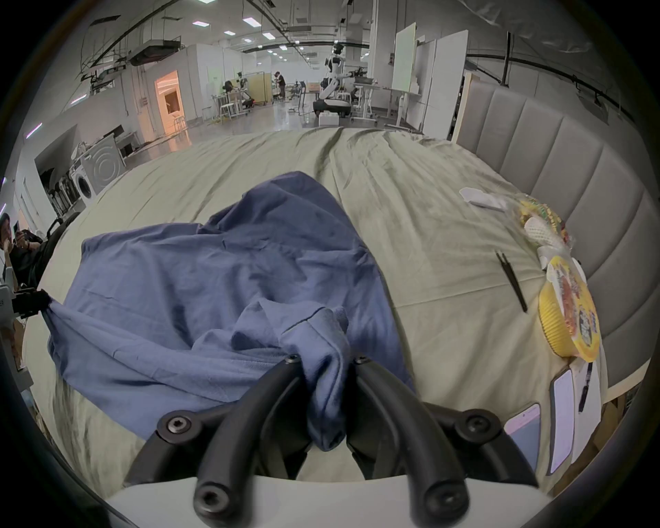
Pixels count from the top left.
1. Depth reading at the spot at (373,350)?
15.4cm.
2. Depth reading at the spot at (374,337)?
16.3cm.
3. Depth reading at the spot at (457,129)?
63.4cm.
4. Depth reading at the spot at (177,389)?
11.5cm.
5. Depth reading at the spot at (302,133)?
57.5cm.
